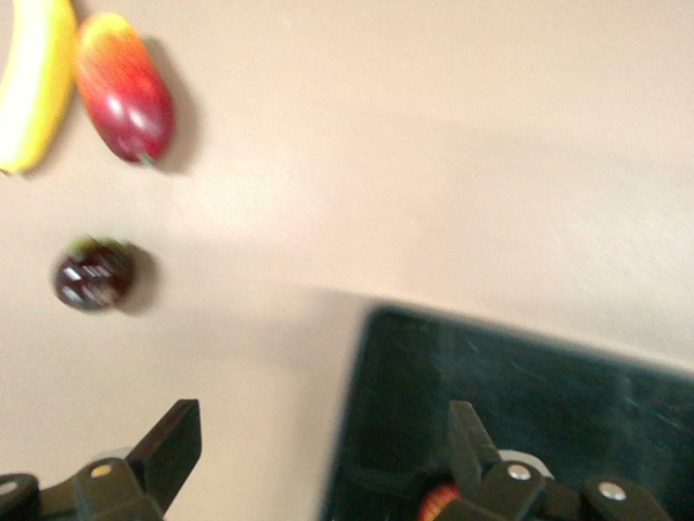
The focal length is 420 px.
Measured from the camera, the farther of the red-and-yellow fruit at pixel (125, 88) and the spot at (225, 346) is the spot at (225, 346).
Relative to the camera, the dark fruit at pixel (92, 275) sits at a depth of 33 cm.
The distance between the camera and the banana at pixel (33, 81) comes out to 36 cm.
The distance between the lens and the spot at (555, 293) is 32 cm.
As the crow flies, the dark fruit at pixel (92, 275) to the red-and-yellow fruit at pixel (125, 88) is 15 cm.
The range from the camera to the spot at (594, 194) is 32 cm.
